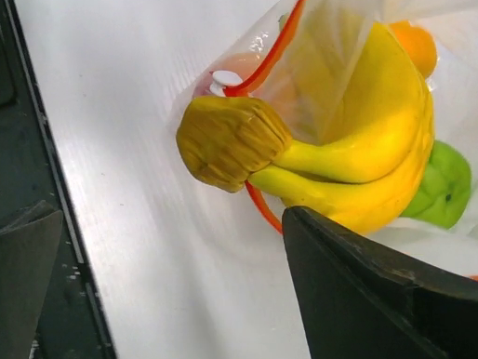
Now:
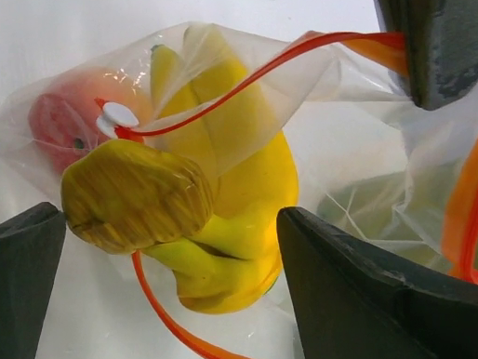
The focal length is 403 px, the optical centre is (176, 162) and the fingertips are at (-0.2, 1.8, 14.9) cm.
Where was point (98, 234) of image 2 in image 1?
[209, 175]
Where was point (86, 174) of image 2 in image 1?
[185, 129]
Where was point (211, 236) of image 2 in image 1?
[300, 162]
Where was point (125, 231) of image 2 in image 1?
[223, 167]
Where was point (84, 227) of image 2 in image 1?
[198, 172]
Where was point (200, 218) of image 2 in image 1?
[273, 144]
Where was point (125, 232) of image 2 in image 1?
[224, 168]
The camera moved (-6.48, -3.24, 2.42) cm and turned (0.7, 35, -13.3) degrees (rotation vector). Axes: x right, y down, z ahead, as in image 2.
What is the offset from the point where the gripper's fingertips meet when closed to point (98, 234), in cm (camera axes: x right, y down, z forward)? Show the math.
Match in image 1: (209, 175)
Lens distortion: small
Without the rotation = (209, 175) rotated by (-0.7, -35, 13.3) degrees = (-63, 158)
Disparity in x = -63 - 98 = -161 px
Pixels from centre = -63 - 176 = -239 px
Depth = (focal length * move right - pixels from centre * move ahead) / disparity = (403 * (-6.48) - (-239) * 2.42) / (-161) = (-2611.44 - (-578.38)) / (-161) = -2033.06 / (-161) = 12.6 cm
Right of the camera = (x - centre x) * depth / focal length = (98 - 176) * 12.6 / 403 = -2.4 cm
Down from the camera = (y - centre y) * depth / focal length = (234 - 162) * 12.6 / 403 = 2.3 cm
Offset = (right, down, depth) - fingertips = (-2.4, 2.3, 12.6) - (-0.2, 1.8, 14.9) = (-2.2, 0.5, -2.3) cm
Between the fingers? maybe
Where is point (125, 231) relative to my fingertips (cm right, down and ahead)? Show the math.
Match in image 1: (223, 167)
Lens distortion: small
Without the rotation = (223, 167) rotated by (-0.7, -35, 13.3) degrees = (-42, 153)
Disparity in x = -42 - 125 = -167 px
Pixels from centre = -42 - 176 = -218 px
Depth = (focal length * move right - pixels from centre * move ahead) / disparity = (403 * (-6.48) - (-218) * 2.42) / (-167) = (-2611.44 - (-527.56)) / (-167) = -2083.88 / (-167) = 12.5 cm
Right of the camera = (x - centre x) * depth / focal length = (125 - 176) * 12.5 / 403 = -1.6 cm
Down from the camera = (y - centre y) * depth / focal length = (231 - 162) * 12.5 / 403 = 2.1 cm
Offset = (right, down, depth) - fingertips = (-1.6, 2.1, 12.5) - (-0.2, 1.8, 14.9) = (-1.4, 0.3, -2.4) cm
Between the fingers? maybe
